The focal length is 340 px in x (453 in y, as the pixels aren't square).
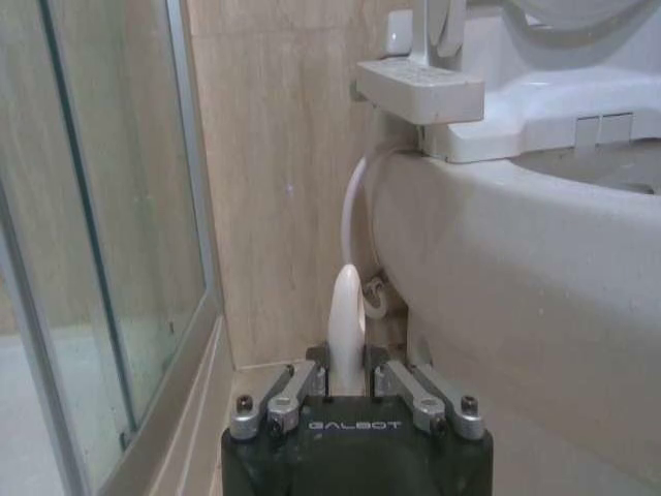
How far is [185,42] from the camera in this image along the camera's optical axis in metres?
0.679

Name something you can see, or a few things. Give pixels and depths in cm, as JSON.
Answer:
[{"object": "upright toilet brush", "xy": [345, 321], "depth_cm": 19.0}]

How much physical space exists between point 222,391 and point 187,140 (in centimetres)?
42.7

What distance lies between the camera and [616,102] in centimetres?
44.6

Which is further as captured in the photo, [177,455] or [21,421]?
[177,455]

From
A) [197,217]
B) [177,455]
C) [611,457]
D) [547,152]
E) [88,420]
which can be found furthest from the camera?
[197,217]

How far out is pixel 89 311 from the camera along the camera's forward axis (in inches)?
14.91

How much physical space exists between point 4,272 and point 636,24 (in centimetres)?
77.7

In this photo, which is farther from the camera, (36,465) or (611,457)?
(36,465)

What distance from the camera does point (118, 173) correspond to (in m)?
0.469

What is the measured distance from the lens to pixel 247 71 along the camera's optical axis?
72.2cm

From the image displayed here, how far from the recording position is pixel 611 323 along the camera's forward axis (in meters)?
0.246

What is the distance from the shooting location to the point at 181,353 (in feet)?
2.183

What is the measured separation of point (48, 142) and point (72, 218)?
0.063m

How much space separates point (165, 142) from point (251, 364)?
427 millimetres

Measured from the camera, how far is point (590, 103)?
0.445 m

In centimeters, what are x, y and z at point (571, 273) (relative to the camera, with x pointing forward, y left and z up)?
(26.9, -19.3, -1.3)

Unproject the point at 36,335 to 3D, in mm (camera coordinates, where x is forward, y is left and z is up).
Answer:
(328, 293, -61)
